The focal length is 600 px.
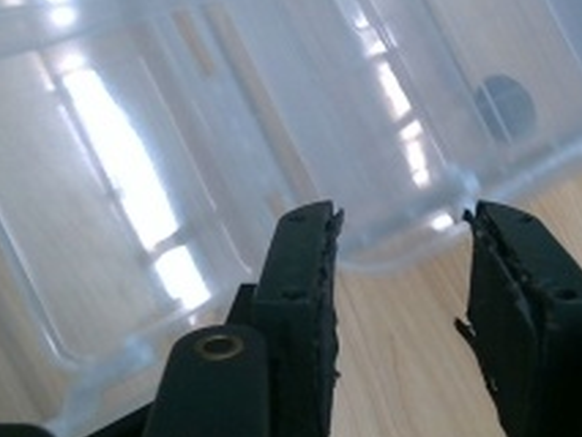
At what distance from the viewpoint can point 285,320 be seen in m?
0.08

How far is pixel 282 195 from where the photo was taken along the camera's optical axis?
33.2 centimetres

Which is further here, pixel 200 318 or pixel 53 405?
pixel 200 318

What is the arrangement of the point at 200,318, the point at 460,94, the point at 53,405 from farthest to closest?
the point at 460,94, the point at 200,318, the point at 53,405

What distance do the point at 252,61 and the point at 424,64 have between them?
11.3 centimetres

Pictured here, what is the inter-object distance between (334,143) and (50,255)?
160mm

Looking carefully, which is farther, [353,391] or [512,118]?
[512,118]

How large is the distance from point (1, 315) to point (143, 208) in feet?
0.26

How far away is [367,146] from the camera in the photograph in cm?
35.1

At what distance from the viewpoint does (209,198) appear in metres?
0.32

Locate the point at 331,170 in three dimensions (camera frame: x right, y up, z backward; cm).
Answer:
(2.5, 2.8, -34.2)

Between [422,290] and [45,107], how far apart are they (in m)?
0.23

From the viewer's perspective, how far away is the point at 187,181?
320 millimetres

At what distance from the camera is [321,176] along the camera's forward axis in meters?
0.34

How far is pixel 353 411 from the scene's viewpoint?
1.063 ft

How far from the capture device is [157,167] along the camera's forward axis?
0.32m

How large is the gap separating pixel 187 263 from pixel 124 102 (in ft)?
0.30

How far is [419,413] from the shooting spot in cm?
33.4

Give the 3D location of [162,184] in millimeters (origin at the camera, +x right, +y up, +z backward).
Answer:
(-65, 18, -317)

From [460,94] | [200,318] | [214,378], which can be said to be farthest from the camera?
[460,94]

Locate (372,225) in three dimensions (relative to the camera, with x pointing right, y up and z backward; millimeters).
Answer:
(49, -4, -346)

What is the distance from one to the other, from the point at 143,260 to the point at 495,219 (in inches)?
9.41

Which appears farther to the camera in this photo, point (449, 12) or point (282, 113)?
point (449, 12)
